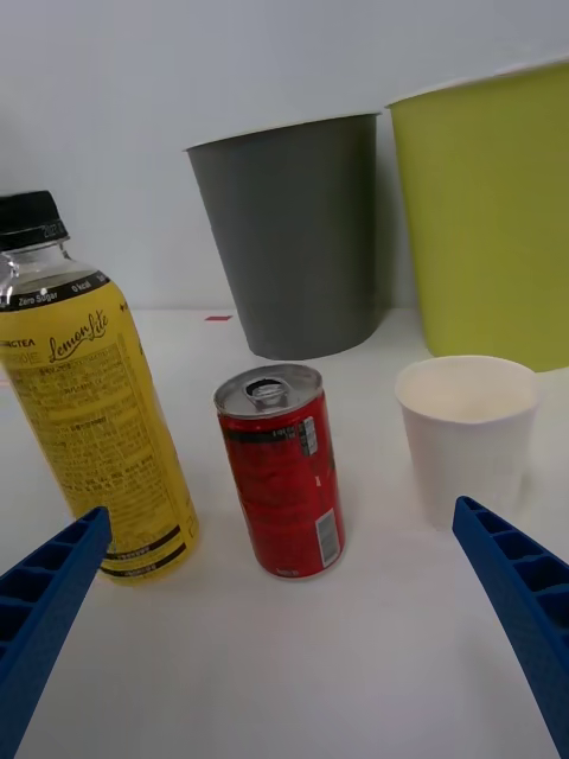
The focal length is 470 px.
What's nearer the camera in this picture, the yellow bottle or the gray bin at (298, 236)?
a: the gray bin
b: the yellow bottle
b
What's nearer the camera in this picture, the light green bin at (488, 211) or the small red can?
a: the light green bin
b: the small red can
b
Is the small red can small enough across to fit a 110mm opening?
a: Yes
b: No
a
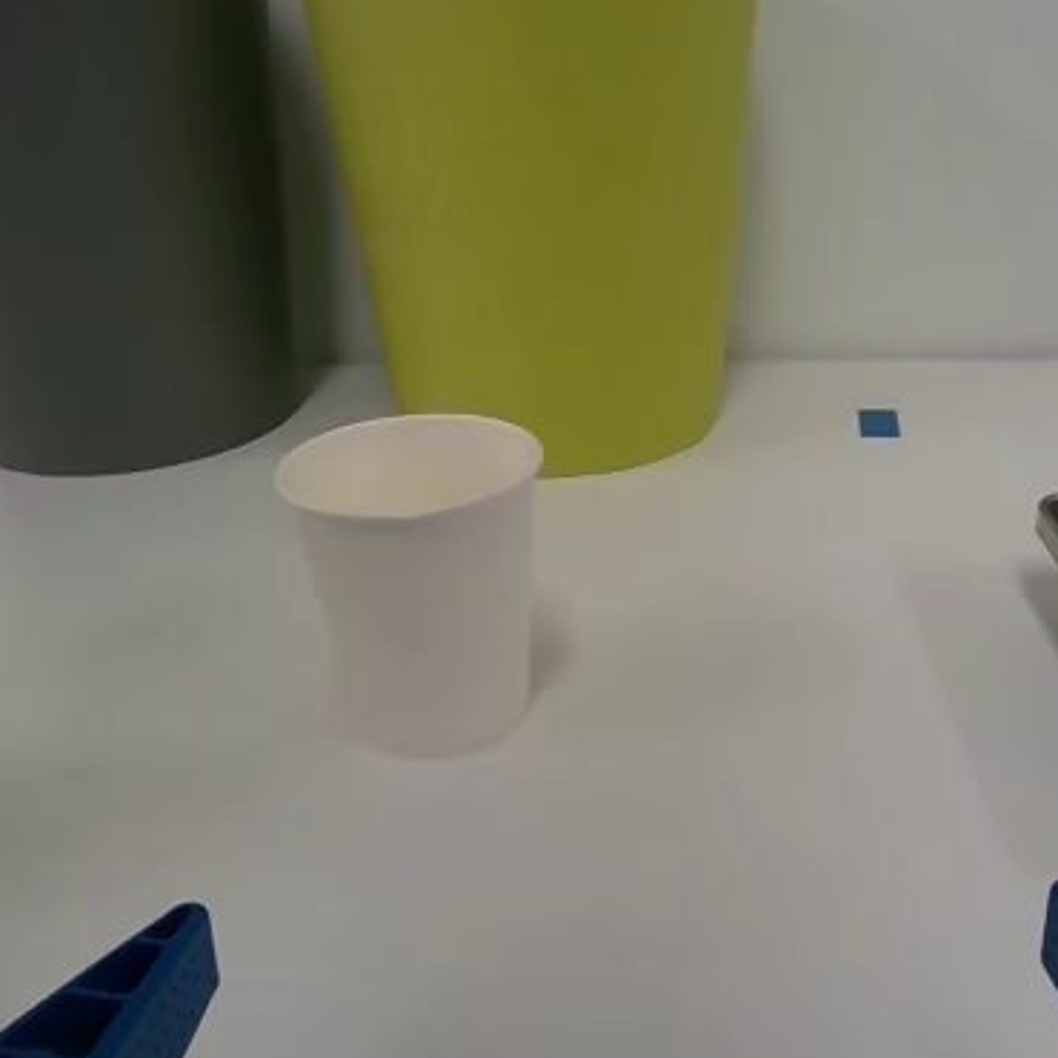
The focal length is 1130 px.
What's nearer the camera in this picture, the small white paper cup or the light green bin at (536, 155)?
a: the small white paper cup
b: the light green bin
a
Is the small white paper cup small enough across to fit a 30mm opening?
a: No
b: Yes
a
